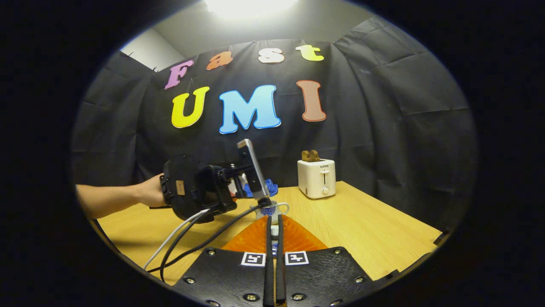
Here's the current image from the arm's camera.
**Question:** Which is more close to camera, the surface at (231,217) or the surface at (353,109)?
**Answer:** Closer: the surface at (231,217)

**Question:** How far are the surface at (231,217) and the surface at (271,93) from each other? [cm]
**Answer:** I'd say 70.7 cm.

**Question:** If you stretched a string from the surface at (375,133) straight to the surface at (331,66), how long would it be? [cm]
**Answer:** roughly 60.2 cm

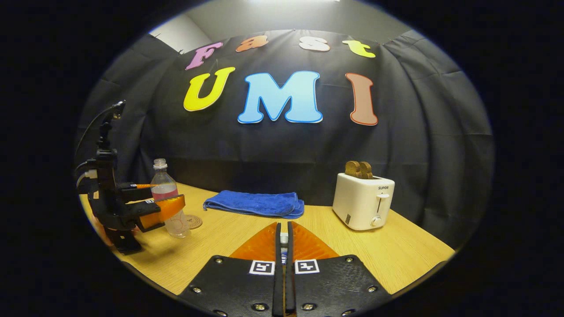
**Question:** Which is more close to camera, the surface at (338,160) or the surface at (370,188)?
**Answer:** Closer: the surface at (370,188)

**Question:** How far are the surface at (162,179) and the surface at (375,98) from each other? [cm]
**Answer:** I'd say 80.1 cm.

**Question:** If you stretched a string from the surface at (209,169) straight to the surface at (361,233), how long would it be? [cm]
**Answer:** roughly 64.6 cm

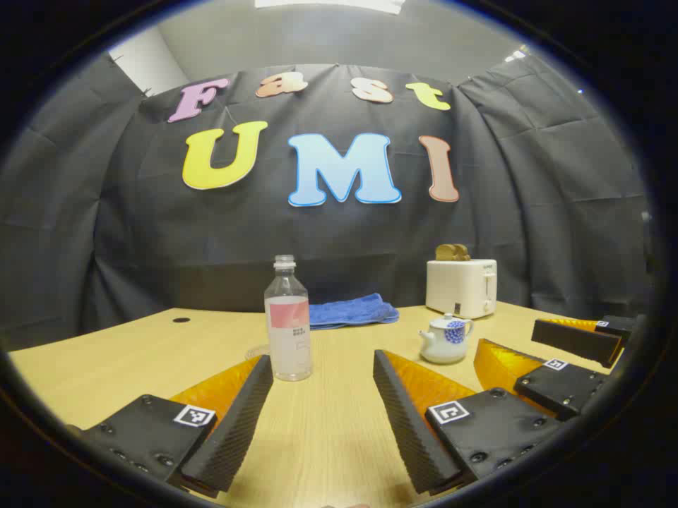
**Question:** Which is more close to camera, the surface at (203,401) or the surface at (162,214)?
**Answer:** Closer: the surface at (203,401)

**Question:** How far are the surface at (153,298) and the surface at (490,259) from each other? [cm]
**Answer:** I'd say 131.6 cm.

**Question:** If you stretched a string from the surface at (162,214) straight to the surface at (256,104), how long would it be? [cm]
**Answer:** roughly 63.1 cm

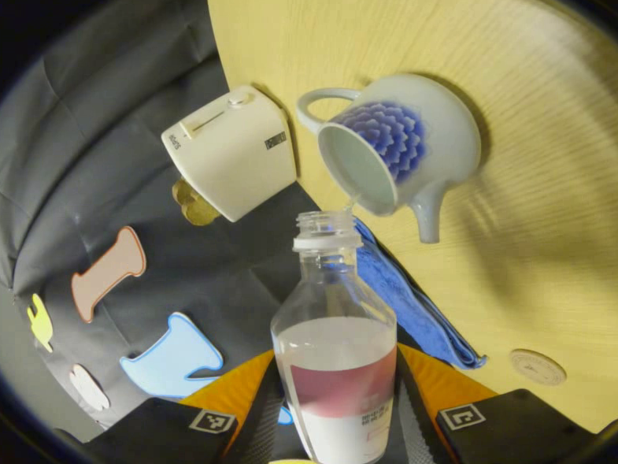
**Question:** Which is more close to camera, the surface at (442,369) or the surface at (234,209)?
**Answer:** Closer: the surface at (442,369)

**Question:** How far are the surface at (442,369) and the surface at (234,209) from each other? [cm]
**Answer:** I'd say 38.4 cm.

**Question:** If you stretched a string from the surface at (346,318) straight to the surface at (233,152), how long would it be? [cm]
**Answer:** roughly 27.8 cm

